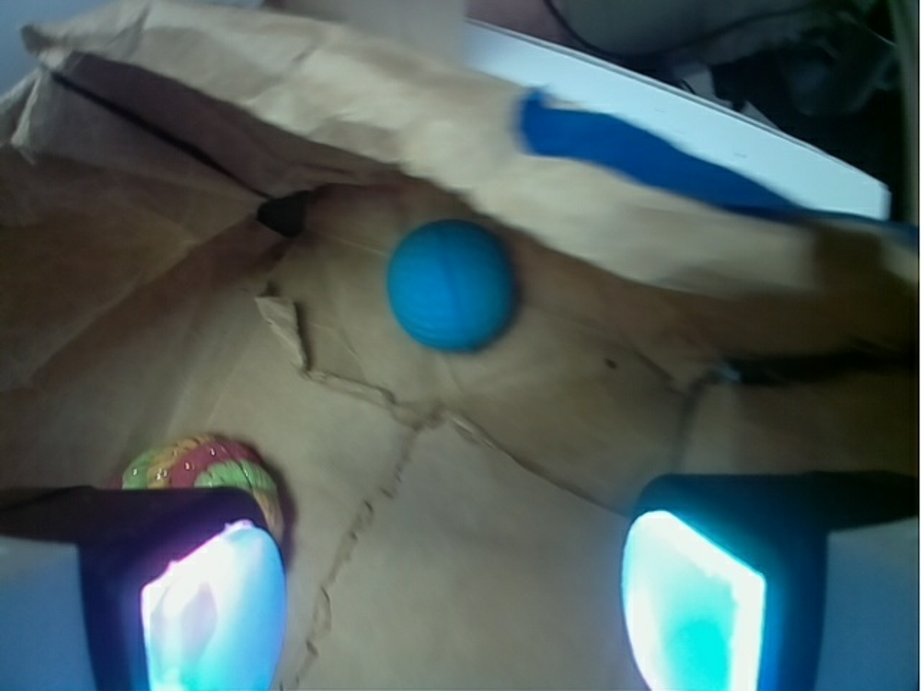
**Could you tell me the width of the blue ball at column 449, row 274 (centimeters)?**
3.8 centimeters

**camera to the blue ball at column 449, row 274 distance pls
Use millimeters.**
135 millimeters

